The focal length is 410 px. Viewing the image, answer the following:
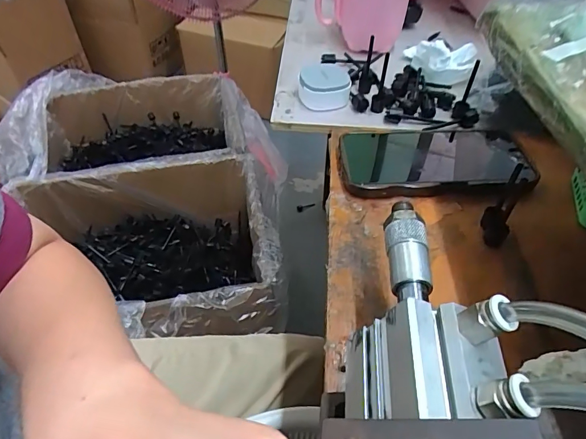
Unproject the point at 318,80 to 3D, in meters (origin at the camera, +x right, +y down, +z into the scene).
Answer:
(0.027, -0.148, 0.438)

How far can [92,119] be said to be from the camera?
1017 mm

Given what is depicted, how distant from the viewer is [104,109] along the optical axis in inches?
39.56

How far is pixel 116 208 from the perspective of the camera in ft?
2.66

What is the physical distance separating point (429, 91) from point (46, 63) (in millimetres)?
1451

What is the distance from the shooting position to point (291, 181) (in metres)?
1.41

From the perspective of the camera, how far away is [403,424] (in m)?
0.14

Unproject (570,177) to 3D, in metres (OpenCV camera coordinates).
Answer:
(0.240, -0.037, 0.355)

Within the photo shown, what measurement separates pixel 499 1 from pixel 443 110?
15.8 cm

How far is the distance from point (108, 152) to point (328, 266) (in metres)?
0.87

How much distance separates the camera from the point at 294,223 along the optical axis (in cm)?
131.6

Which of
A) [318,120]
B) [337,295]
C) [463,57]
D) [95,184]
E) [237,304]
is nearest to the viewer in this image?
[337,295]

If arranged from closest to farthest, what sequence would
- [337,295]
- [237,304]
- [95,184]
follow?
[337,295] → [237,304] → [95,184]

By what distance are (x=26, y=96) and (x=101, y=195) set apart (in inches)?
10.91

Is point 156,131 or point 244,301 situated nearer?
point 244,301

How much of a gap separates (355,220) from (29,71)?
154.7 cm

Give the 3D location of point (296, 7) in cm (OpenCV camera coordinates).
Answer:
(0.5, -32.3, 62.5)

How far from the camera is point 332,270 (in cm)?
30.3

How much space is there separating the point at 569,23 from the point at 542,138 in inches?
6.63

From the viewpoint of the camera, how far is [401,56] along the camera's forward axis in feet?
1.71

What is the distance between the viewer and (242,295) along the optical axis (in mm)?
594

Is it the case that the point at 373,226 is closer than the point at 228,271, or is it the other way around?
the point at 373,226

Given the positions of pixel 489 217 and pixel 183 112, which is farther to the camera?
pixel 183 112
